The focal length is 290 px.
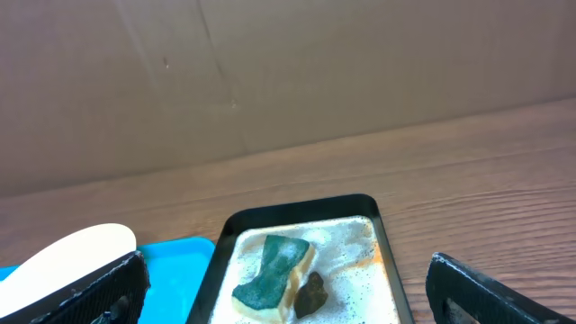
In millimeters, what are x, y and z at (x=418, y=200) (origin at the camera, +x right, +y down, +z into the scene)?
(176, 52, 386)

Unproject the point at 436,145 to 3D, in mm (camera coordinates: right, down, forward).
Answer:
(261, -27, 500)

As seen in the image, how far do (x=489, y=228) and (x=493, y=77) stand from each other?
0.357m

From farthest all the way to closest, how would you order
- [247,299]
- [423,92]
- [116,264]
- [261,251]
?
[423,92] → [261,251] → [247,299] → [116,264]

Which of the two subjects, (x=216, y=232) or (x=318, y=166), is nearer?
(x=216, y=232)

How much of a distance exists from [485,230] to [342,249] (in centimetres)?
15.7

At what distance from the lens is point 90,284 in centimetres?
7.0

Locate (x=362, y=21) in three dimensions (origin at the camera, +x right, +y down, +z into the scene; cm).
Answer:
(13.5, -24.5, 50.9)

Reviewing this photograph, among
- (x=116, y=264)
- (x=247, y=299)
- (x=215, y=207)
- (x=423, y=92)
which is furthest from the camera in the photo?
(x=423, y=92)

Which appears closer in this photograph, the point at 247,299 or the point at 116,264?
the point at 116,264

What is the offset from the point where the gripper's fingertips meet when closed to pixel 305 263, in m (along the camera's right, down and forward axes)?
(0.021, 0.072, 0.209)

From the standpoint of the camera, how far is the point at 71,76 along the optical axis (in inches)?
23.83

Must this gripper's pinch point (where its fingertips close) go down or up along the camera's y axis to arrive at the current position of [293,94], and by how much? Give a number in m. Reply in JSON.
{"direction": "up", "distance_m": 0.168}

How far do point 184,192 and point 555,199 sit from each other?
559 millimetres

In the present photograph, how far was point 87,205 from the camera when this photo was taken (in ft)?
2.019

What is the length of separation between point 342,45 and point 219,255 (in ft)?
1.365

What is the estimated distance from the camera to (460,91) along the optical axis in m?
0.553

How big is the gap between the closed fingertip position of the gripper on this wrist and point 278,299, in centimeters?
19.0

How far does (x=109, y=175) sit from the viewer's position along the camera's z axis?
2.395 feet

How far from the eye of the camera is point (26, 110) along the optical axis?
2.163ft

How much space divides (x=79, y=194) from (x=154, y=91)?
32.0 cm

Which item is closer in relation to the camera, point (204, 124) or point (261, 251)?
point (261, 251)

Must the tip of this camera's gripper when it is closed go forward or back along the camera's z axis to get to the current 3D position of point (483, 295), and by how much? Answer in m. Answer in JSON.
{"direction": "back", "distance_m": 0.027}

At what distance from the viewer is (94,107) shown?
637mm

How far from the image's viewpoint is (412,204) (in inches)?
14.94

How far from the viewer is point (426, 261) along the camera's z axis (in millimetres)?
298

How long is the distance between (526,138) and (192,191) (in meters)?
0.578
